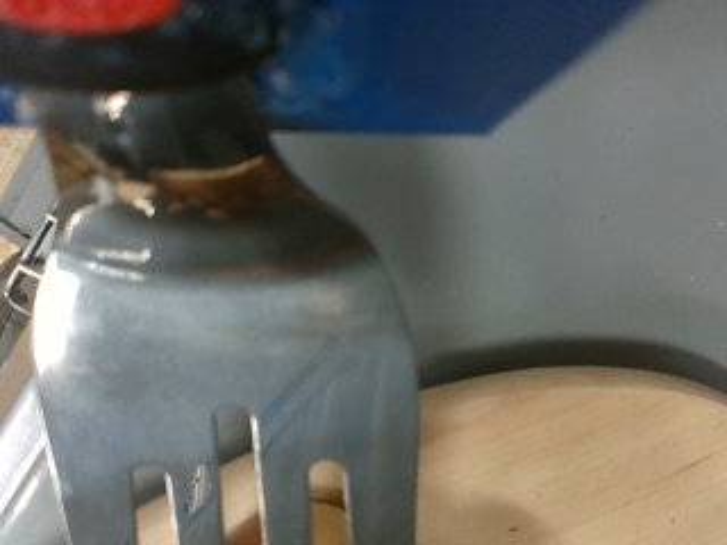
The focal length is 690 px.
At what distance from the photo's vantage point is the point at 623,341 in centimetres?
14.5

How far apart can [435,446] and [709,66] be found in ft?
0.280

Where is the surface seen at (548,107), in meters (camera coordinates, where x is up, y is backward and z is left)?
(0.029, -0.127, -0.032)

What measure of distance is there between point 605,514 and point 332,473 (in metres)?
0.055

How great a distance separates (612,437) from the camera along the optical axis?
13.1 cm

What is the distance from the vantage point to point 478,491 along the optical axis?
131 mm

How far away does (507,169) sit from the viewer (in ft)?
0.426

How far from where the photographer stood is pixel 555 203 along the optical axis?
0.133 m

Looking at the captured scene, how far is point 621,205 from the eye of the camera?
135 millimetres

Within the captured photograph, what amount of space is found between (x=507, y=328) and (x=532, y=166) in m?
0.033

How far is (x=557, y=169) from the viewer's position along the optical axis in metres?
0.131

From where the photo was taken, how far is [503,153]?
0.422 ft

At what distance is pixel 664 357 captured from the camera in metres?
0.148

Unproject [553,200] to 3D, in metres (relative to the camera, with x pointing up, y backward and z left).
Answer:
(0.013, -0.133, -0.034)

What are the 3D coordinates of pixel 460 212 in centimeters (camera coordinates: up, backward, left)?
(1.1, -13.1, -1.6)

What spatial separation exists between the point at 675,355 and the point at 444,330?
51mm

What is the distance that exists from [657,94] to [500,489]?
7.9cm

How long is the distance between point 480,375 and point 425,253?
0.097 feet
